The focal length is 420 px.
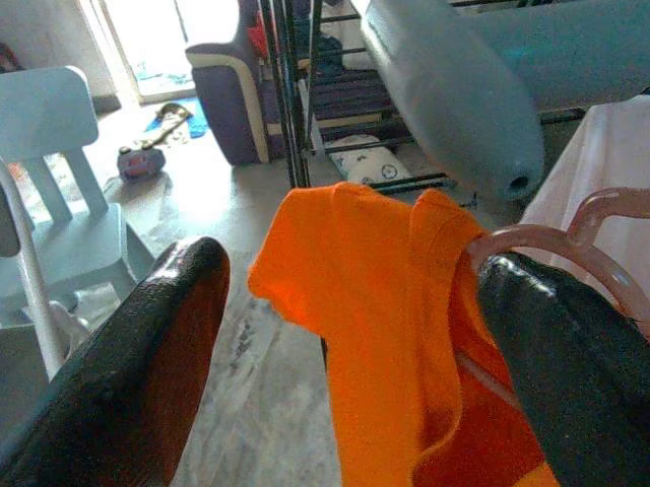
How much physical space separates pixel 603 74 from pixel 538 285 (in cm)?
4.3

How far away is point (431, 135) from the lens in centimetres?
8.4

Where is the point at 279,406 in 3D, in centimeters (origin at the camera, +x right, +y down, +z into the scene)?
(-10.1, 34.7, 86.8)

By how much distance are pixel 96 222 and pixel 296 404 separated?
24.60 inches

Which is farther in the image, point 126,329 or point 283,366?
point 283,366

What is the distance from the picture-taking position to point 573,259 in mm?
111

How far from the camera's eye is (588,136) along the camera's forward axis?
10.50 inches

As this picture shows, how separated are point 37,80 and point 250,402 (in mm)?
833

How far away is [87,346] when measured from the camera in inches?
2.44

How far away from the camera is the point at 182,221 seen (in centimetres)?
136.4

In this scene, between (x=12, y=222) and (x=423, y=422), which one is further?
(x=12, y=222)

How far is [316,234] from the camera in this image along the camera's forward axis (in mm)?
179

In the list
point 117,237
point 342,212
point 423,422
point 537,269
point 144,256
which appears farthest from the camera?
point 144,256

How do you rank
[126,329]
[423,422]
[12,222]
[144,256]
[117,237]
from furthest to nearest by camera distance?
1. [144,256]
2. [117,237]
3. [12,222]
4. [423,422]
5. [126,329]

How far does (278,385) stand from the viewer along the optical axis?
2.963 feet

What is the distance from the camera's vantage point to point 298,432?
82.4cm

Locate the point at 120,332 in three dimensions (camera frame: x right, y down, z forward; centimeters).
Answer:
(-3.2, 1.4, 6.3)

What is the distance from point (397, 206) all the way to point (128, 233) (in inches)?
41.21

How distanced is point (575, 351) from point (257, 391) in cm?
90.7

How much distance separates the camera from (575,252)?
11.0 cm

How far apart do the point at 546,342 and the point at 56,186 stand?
3.666ft

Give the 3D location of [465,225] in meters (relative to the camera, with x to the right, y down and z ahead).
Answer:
(0.042, -0.005, 0.126)

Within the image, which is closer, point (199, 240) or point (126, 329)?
point (126, 329)
